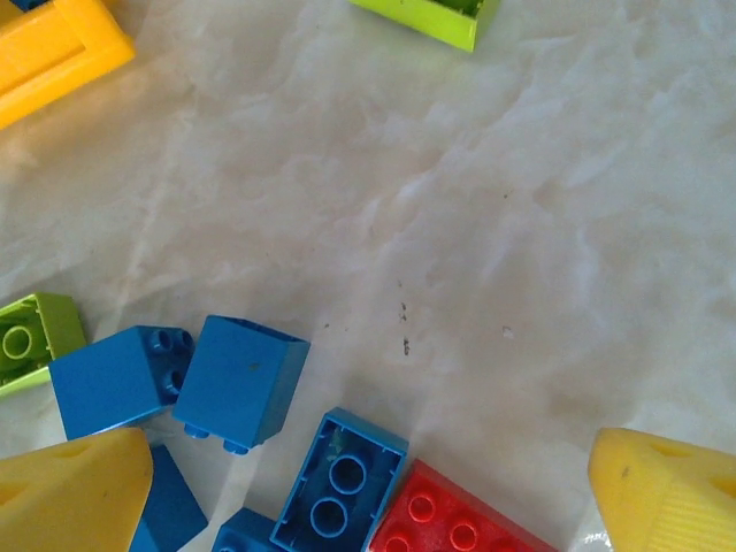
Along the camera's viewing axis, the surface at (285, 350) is 15.7 centimeters out.
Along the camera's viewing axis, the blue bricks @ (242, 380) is 15.6 centimeters out.
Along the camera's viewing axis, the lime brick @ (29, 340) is 18.8 centimeters out.
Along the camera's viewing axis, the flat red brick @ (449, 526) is 15.2 centimeters out.
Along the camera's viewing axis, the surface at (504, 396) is 17.4 centimeters out.
